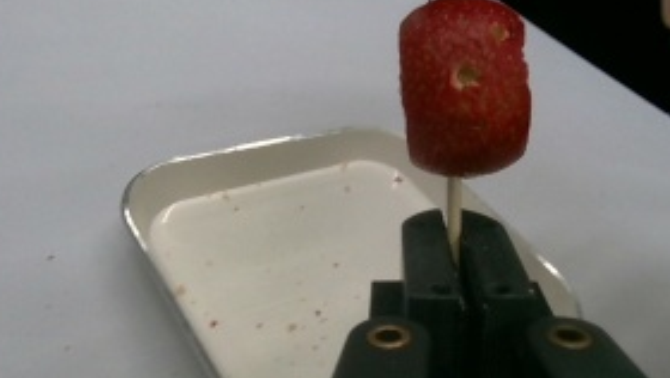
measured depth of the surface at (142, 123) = 26.9 centimetres
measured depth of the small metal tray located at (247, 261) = 21.0 centimetres
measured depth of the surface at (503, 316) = 7.3 centimetres
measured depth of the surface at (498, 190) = 29.7 centimetres
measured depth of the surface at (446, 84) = 8.3 centimetres
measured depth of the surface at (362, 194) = 25.9 centimetres
